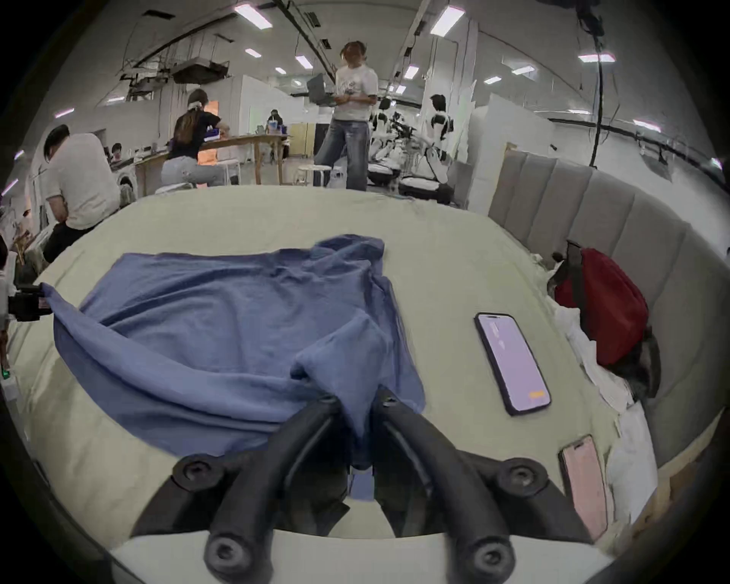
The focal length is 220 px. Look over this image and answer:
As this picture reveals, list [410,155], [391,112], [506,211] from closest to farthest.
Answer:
[506,211], [391,112], [410,155]

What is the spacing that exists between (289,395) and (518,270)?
0.549 meters

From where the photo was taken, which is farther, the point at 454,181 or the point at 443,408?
the point at 454,181

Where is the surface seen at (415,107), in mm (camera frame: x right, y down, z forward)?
(1619, -5955, 5146)

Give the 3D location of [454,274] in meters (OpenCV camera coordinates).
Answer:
(0.171, -0.035, 0.390)

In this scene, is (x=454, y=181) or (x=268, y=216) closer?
(x=268, y=216)

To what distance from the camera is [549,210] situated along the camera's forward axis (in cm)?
47.4

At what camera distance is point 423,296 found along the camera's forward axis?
1.062 ft

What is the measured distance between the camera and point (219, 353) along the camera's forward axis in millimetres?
188

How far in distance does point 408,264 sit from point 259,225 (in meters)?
0.355

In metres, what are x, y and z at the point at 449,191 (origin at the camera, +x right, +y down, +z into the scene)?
(1.049, -1.254, 2.380)

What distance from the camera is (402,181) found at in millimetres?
2506

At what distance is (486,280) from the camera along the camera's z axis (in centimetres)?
39.0

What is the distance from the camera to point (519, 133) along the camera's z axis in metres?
1.748

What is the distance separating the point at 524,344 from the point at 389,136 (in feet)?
11.461

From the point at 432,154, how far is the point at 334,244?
104.24 inches

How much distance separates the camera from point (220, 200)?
61.9 centimetres

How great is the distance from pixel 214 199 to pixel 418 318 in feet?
2.678

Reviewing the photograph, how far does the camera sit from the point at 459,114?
7.778 ft

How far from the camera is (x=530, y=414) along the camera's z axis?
0.579ft

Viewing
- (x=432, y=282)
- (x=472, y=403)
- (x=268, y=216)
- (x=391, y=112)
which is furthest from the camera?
(x=391, y=112)

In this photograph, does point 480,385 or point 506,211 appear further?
point 506,211

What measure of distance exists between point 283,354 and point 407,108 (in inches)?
310.23
